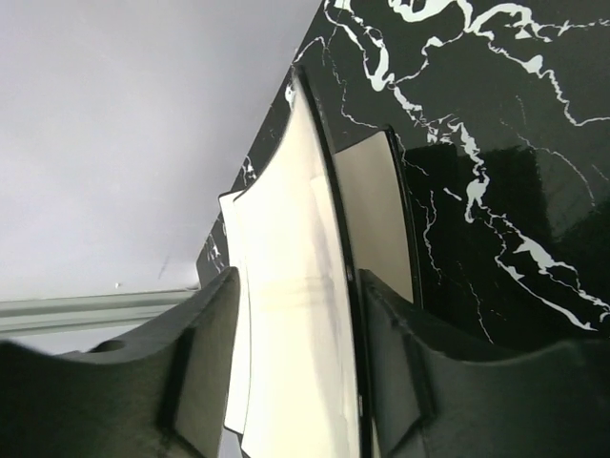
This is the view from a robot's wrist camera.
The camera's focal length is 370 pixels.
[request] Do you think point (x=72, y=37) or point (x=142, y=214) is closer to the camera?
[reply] point (x=72, y=37)
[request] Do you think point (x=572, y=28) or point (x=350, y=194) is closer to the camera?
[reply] point (x=572, y=28)
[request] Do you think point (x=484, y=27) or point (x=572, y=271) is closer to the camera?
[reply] point (x=572, y=271)
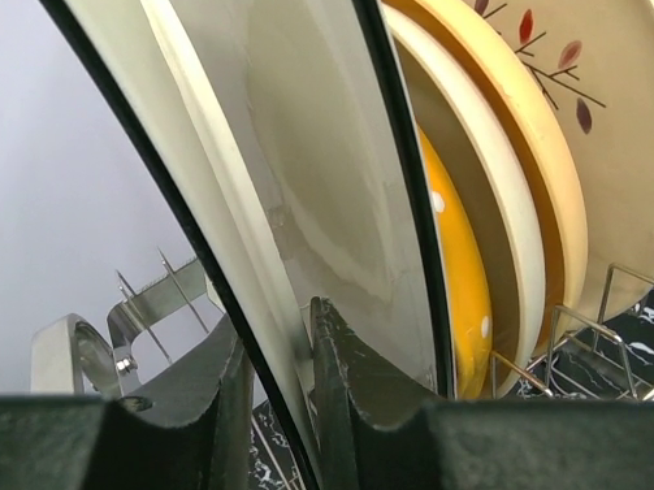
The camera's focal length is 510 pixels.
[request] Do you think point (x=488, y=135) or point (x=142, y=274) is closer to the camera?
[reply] point (x=488, y=135)
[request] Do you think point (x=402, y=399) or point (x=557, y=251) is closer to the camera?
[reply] point (x=402, y=399)
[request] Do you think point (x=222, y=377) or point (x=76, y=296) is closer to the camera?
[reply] point (x=222, y=377)
